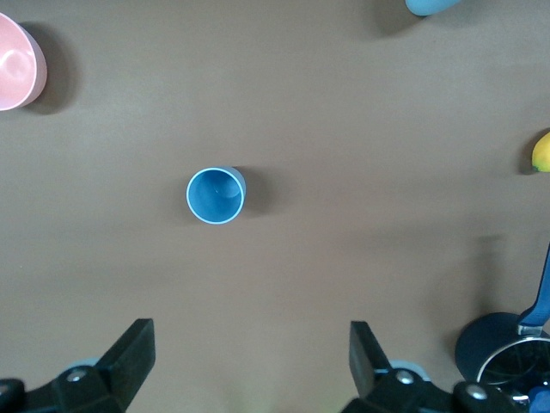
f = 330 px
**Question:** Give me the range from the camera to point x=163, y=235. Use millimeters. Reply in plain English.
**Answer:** From where the picture was taken, point x=163, y=235 is about 583 millimetres away.

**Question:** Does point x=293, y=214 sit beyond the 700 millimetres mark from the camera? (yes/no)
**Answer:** no

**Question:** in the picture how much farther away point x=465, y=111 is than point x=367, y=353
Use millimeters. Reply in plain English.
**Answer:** How much farther point x=465, y=111 is than point x=367, y=353 from the camera: 395 millimetres.

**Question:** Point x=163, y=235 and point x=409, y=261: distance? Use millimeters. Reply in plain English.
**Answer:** Point x=409, y=261 lies at a distance from point x=163, y=235 of about 433 millimetres.

